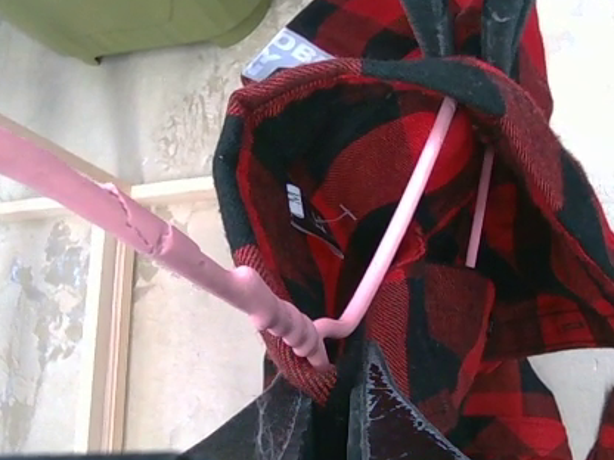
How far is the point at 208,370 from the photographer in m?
0.467

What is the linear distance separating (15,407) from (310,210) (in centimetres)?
46.3

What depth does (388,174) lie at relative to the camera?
16.9cm

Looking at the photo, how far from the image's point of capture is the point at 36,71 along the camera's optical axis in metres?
0.618

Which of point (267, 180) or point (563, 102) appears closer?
point (267, 180)

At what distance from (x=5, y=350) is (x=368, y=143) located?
489 millimetres

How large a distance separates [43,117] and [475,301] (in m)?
0.523

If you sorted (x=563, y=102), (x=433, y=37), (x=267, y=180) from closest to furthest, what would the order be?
(x=267, y=180) → (x=433, y=37) → (x=563, y=102)

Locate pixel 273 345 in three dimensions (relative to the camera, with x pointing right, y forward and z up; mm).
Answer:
(-6, 107, -22)

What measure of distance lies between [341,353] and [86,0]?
1.444 feet

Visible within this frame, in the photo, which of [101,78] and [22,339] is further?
[101,78]

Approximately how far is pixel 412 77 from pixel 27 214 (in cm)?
49.4

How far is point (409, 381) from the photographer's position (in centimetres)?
16.6

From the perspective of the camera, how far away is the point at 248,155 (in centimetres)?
14.4

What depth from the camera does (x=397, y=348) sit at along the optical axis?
0.532 feet

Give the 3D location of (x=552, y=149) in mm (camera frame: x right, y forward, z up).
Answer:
(72, 162, 24)

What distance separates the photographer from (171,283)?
50.0cm

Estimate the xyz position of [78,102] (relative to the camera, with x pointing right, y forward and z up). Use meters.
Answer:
(-0.219, 0.588, 0.123)

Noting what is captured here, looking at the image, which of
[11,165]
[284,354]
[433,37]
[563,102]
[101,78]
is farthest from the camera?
[101,78]

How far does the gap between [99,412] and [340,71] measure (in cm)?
39.2

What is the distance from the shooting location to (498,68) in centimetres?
17.3

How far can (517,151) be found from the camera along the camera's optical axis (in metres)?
0.154

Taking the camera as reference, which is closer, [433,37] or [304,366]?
[304,366]
